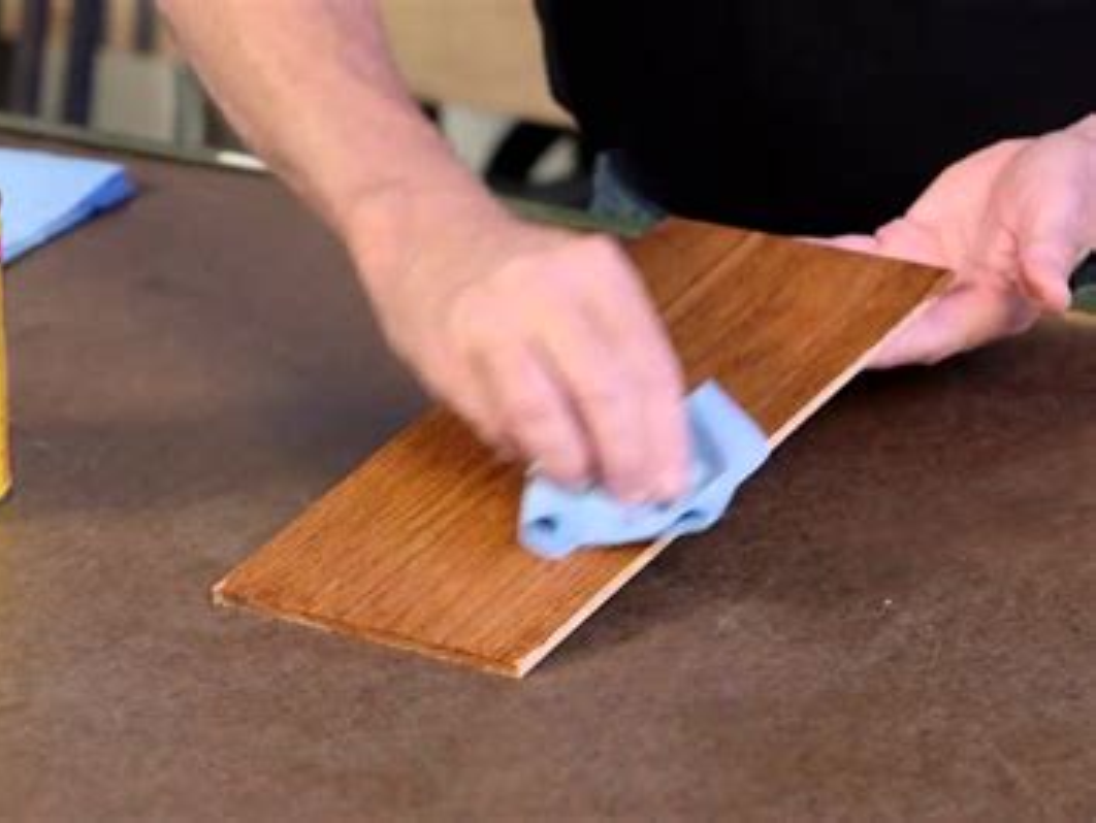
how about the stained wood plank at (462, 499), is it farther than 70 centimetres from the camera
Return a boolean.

True

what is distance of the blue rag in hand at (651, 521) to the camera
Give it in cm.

158.4 centimetres

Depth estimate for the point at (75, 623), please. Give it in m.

1.571 metres

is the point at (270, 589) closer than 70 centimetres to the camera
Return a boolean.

False

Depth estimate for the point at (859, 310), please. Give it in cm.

174.6 centimetres

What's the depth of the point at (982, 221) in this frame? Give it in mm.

1831 millimetres

